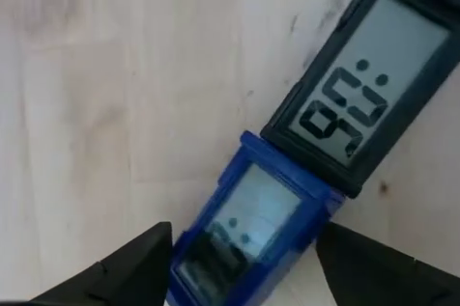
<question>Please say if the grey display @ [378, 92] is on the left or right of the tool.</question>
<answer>The grey display @ [378, 92]? right.</answer>
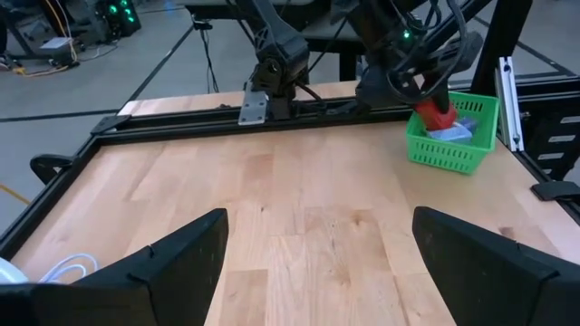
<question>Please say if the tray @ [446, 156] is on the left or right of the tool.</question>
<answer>The tray @ [446, 156]? right.</answer>
